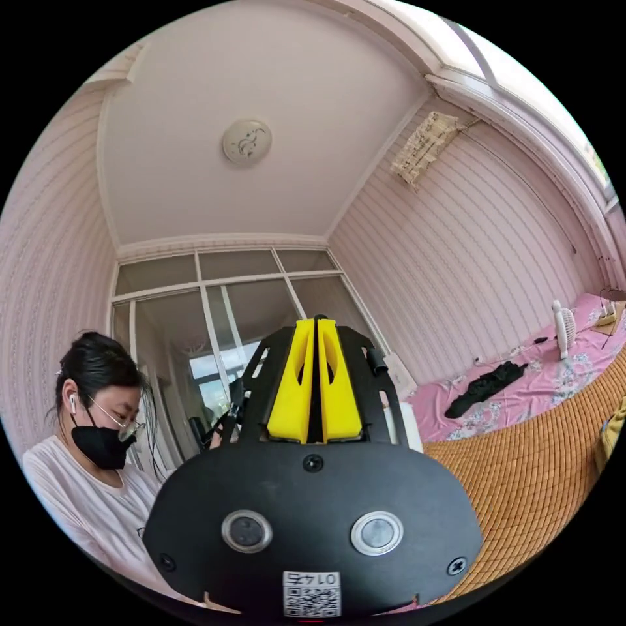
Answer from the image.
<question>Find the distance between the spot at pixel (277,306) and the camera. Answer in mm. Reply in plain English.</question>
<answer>The camera sees the spot at pixel (277,306) at a depth of 2250mm.</answer>
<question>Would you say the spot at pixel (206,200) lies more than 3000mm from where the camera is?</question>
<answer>No.</answer>
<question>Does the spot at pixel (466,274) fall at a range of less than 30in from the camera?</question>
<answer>No.</answer>
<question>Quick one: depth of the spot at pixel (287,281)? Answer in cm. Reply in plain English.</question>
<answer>Looking through the camera, the spot at pixel (287,281) is about 246.0cm away.</answer>
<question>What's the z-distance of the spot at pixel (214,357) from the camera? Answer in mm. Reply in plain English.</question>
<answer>The depth of the spot at pixel (214,357) is 1674mm.</answer>
